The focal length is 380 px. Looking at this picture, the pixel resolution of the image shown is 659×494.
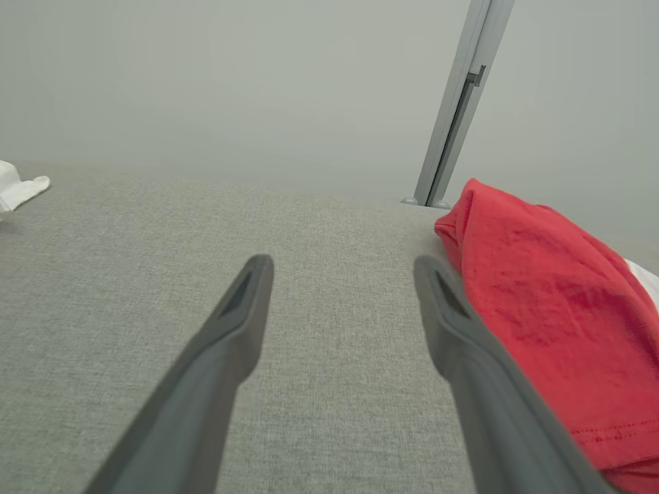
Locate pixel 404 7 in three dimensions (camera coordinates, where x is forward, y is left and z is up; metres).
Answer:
(0.566, -0.118, 0.378)

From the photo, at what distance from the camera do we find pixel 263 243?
323mm

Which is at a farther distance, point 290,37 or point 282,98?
point 282,98

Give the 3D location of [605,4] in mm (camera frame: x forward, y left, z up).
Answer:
(543, -441, 390)

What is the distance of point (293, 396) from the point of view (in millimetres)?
208

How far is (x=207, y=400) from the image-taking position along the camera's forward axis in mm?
67

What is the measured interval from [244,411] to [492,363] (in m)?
0.162

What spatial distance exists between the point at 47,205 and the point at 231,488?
309 millimetres

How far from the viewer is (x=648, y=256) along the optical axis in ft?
1.388

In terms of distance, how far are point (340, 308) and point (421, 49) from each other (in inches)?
20.44

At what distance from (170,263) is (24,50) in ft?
2.062

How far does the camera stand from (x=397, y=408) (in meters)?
0.208

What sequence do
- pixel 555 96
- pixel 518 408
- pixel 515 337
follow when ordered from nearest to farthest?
pixel 518 408
pixel 515 337
pixel 555 96

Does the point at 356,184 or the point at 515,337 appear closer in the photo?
the point at 515,337

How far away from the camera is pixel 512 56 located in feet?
1.966

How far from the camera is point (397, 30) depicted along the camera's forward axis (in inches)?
23.06

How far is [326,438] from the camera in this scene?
192 millimetres

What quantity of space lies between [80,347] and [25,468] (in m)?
0.067

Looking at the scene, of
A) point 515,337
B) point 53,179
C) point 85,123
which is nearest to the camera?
point 515,337

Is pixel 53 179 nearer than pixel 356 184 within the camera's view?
Yes

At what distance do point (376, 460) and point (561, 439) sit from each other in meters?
0.151

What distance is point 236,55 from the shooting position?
0.620 meters

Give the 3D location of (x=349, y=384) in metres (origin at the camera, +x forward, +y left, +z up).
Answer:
(0.218, -0.012, -0.080)
